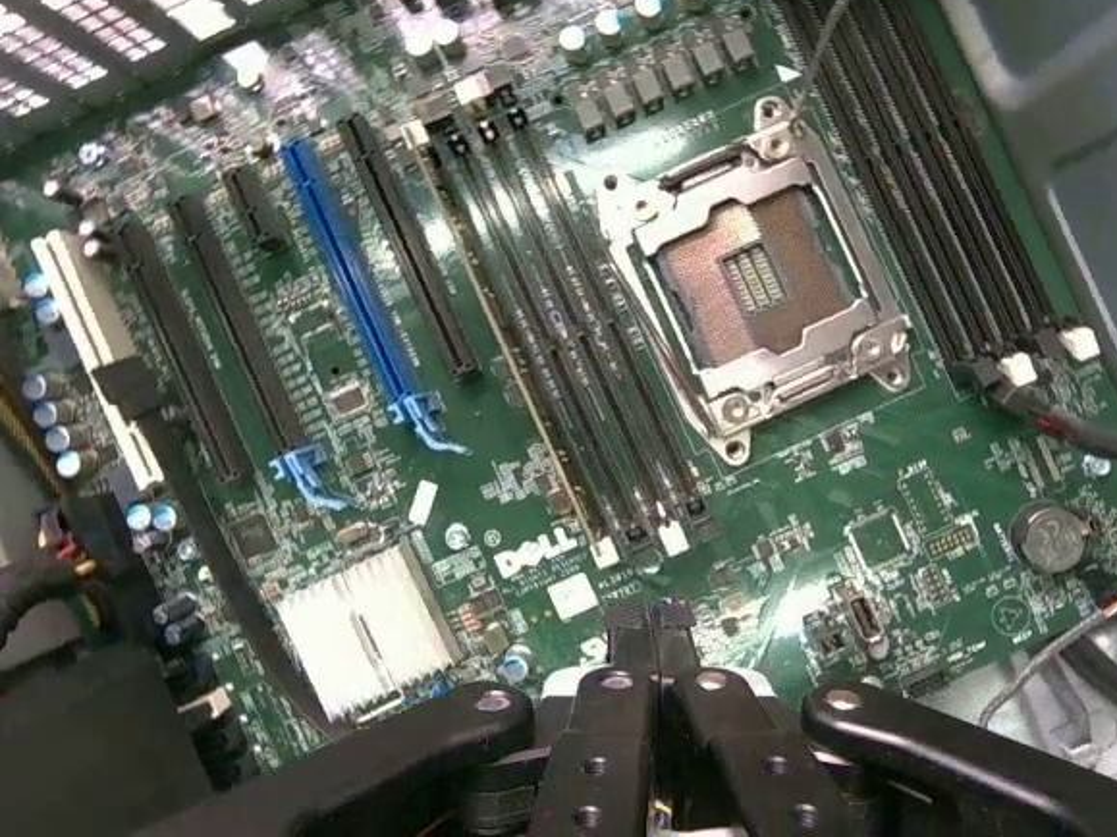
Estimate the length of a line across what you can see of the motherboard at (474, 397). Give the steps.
Physical size ≈ 30.2 cm
Endpoints: (141, 553), (1002, 151)
Size in pixels = √((1002 - 141)² + (553 - 151)²) = 950 px
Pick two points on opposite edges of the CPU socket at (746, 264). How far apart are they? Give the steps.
Physical size ≈ 8.3 cm
Endpoints: (696, 158), (810, 399)
Size in pixels = √((810 - 696)² + (399 - 158)²) = 267 px
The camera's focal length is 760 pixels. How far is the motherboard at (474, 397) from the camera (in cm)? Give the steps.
Depth = focal length × physical size / size in pixels = 760 × 30.2 / 950 = 24.2 cm
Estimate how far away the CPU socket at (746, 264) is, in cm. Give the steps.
Depth = focal length × physical size / size in pixels = 760 × 8.3 / 267 = 23.6 cm
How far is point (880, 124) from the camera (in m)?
0.237
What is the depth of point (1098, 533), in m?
0.236
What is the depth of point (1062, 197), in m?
0.229
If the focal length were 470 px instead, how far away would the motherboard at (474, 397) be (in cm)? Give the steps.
Depth = focal length × physical size / size in pixels = 470 × 30.2 / 950 = 14.9 cm
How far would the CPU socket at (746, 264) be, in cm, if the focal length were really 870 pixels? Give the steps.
Depth = focal length × physical size / size in pixels = 870 × 8.3 / 267 = 27.0 cm
